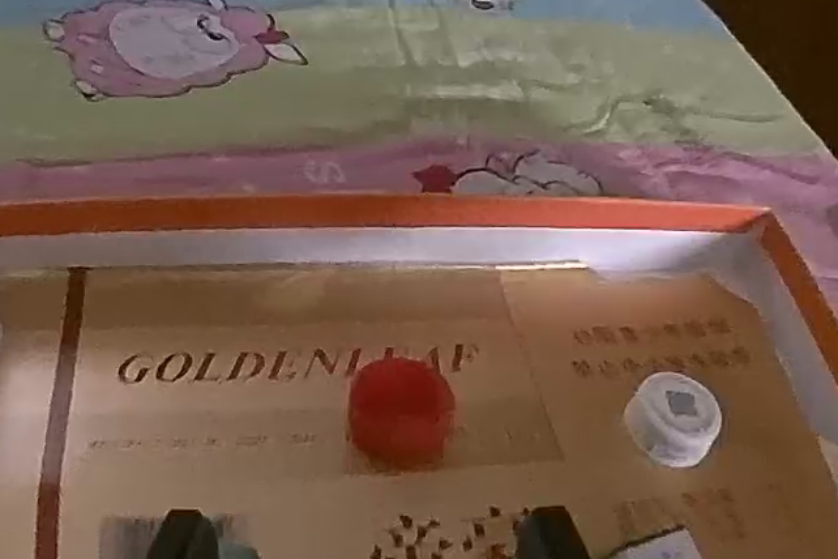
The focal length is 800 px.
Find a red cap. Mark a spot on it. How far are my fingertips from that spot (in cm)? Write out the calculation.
Where the fingertips would meet: at (373, 531), depth ≈ 13.1 cm
Red cap: at (402, 408), depth ≈ 22.5 cm
Ahead = object depth - fingertip depth = 22.5 - 13.1 = 9.4 cm
Right of the fingertips ≈ 0.8 cm
Down from the fingertips ≈ -1.1 cm
Straight-line distance = √(ahead² + right² + down²) = √(9.4² + 0.8² + (-1.1)²) = 9.5 cm
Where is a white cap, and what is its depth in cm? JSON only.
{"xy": [670, 421], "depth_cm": 23.2}
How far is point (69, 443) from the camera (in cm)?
21.8
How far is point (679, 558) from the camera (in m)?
0.205
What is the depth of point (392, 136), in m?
0.337
